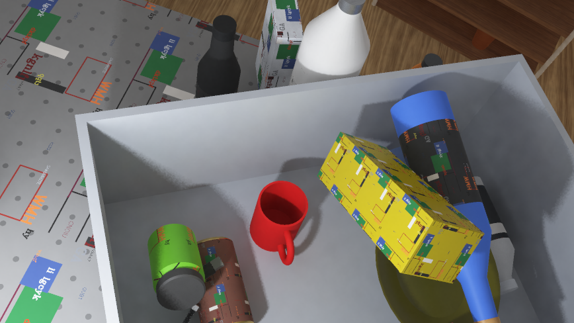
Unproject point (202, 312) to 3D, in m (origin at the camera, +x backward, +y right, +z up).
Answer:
(-0.752, -0.107, -0.190)

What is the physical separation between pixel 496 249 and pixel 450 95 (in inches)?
9.03

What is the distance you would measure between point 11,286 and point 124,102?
1.054ft

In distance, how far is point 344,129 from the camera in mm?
859

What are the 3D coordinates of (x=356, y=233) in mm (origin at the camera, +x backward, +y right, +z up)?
(-896, 105, -109)

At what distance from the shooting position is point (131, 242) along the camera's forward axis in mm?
829

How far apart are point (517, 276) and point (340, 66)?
0.440 metres

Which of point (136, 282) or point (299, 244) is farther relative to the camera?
point (299, 244)

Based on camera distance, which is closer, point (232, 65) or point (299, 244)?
point (232, 65)

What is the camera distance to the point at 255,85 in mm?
1003

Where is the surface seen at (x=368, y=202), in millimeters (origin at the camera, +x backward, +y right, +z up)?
(-663, 91, -46)

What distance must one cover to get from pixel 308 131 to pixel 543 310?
0.432 m

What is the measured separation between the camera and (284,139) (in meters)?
0.834

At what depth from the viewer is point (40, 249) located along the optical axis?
0.805 metres

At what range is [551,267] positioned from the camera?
834 mm

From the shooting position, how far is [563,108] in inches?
87.15

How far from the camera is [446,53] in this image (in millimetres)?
2246

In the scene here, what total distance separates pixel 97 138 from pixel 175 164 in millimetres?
134

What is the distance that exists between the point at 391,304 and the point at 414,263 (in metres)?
0.119

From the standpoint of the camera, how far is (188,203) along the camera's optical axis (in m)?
0.873
